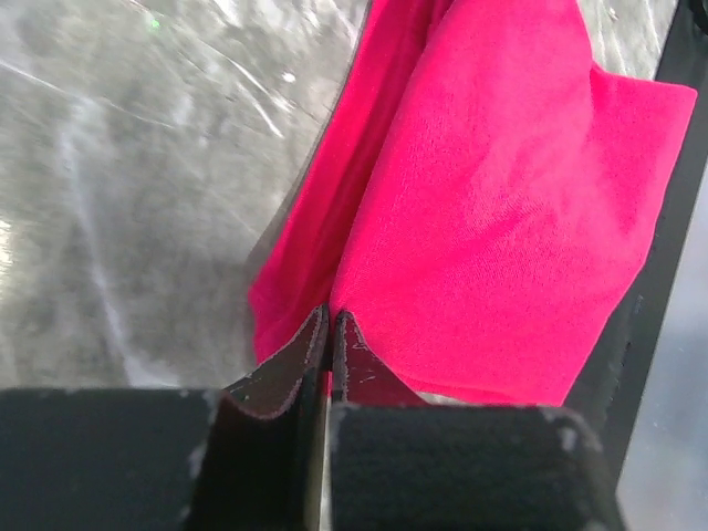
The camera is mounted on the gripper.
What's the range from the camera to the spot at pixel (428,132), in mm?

179

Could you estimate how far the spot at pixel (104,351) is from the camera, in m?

0.141

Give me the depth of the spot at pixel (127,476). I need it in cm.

3.0

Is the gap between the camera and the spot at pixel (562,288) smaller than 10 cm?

No

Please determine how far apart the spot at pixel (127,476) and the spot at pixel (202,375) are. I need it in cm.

13.8

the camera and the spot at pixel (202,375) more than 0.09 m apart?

Yes

